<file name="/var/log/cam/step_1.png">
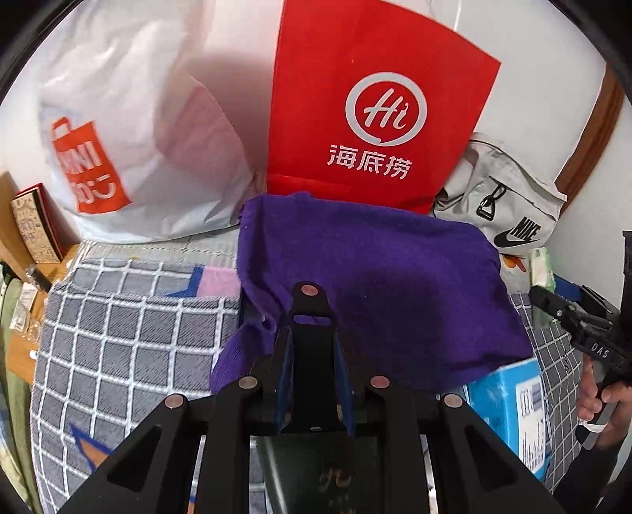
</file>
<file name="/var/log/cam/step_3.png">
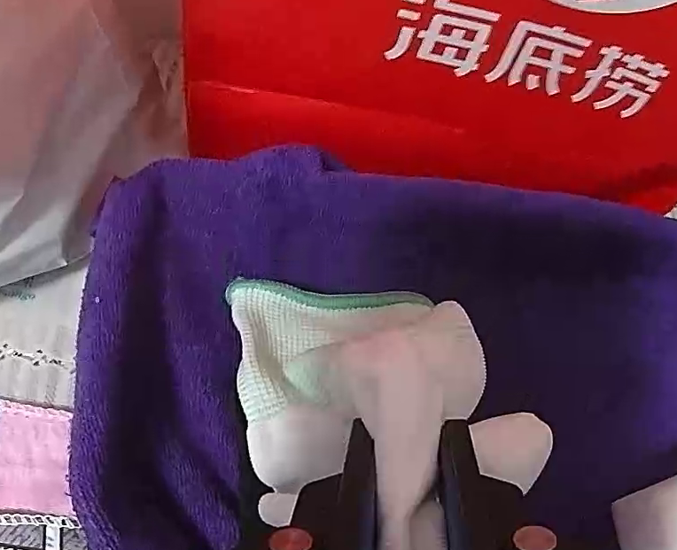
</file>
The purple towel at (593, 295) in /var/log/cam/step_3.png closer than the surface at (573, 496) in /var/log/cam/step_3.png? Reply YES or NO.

NO

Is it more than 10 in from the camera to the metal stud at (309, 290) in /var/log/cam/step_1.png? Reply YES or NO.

NO

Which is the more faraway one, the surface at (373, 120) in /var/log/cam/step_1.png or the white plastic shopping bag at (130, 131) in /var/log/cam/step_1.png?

the surface at (373, 120) in /var/log/cam/step_1.png

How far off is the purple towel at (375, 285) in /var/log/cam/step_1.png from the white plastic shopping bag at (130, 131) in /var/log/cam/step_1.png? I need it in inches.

10.6 in

